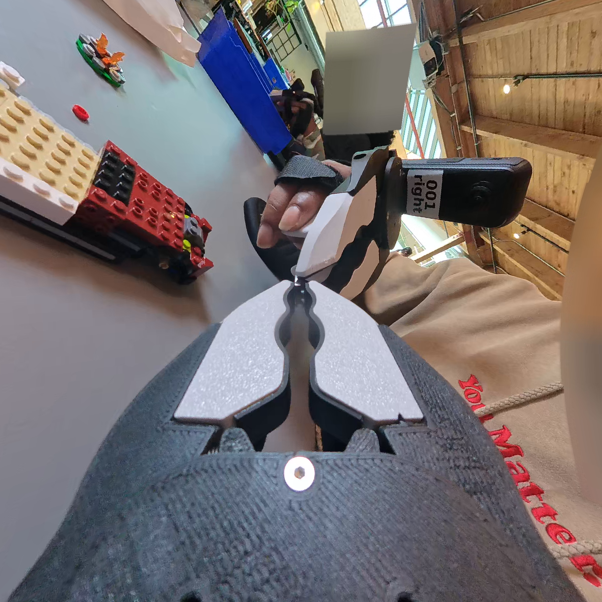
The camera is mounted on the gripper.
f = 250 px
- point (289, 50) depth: 485.1 centimeters
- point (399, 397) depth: 6.9 centimeters
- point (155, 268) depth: 16.0 centimeters
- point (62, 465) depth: 8.5 centimeters
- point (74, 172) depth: 11.7 centimeters
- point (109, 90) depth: 19.9 centimeters
